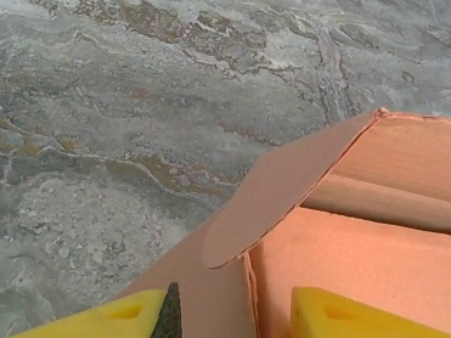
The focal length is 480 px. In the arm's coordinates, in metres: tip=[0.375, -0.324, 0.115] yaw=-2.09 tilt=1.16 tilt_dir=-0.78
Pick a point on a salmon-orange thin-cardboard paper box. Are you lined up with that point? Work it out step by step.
Salmon-orange thin-cardboard paper box: at (432, 223)
Going straight down, the gripper lands at: (227, 316)
Error right in the image: about 0.068 m
Error up in the image: about 0.036 m
Image right, in the arm's axes = (cos(yaw), sin(yaw)) = (cos(-2.09), sin(-2.09)) = (-0.496, -0.868)
Image up, in the arm's axes = (-sin(yaw), cos(yaw)) = (0.868, -0.496)
Move = error right * image right + error up * image up = 0.068 * (-0.496, -0.868) + 0.036 * (0.868, -0.496) = (-0.002, -0.077) m
Target = tip + move = (0.375, -0.324) + (-0.002, -0.077) = (0.373, -0.401) m
Distance to move = sqrt((-0.002)^2 + (-0.077)^2) = 0.077 m
Lined up (within 0.02 m)? 0.077 >= 0.02, so no
